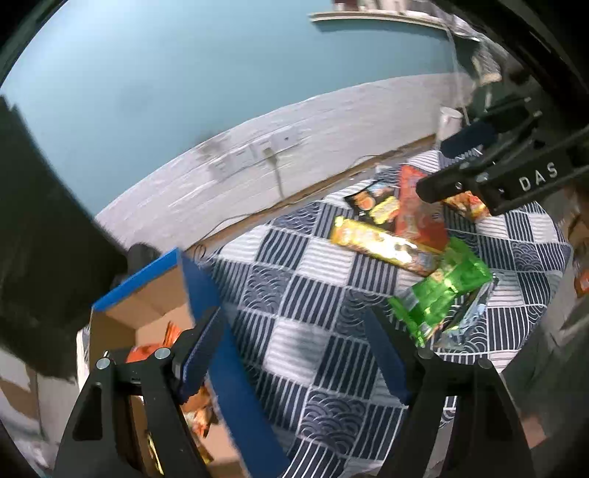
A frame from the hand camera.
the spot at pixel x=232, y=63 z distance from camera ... 20 in
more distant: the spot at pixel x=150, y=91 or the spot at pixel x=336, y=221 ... the spot at pixel x=150, y=91
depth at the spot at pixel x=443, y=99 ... 33 in
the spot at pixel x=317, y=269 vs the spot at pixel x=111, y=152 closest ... the spot at pixel x=317, y=269
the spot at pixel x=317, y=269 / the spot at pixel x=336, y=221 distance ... 3 in
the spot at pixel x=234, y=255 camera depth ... 15 in
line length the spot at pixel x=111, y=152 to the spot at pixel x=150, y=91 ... 10 in
